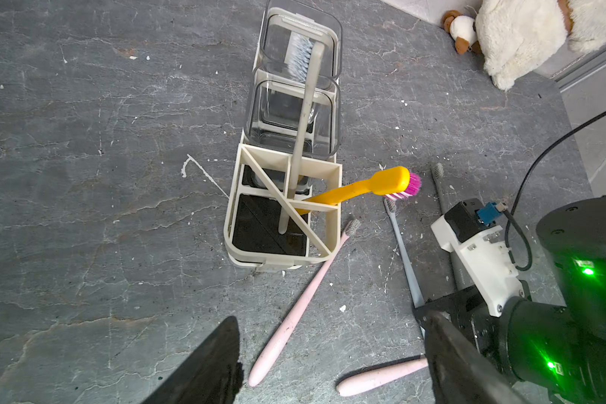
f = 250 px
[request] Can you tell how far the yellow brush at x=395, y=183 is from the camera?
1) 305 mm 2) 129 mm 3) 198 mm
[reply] 2
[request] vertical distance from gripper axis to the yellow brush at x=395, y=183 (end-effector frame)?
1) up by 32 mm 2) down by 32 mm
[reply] 1
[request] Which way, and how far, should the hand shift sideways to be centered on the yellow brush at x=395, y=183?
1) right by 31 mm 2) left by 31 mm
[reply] 1
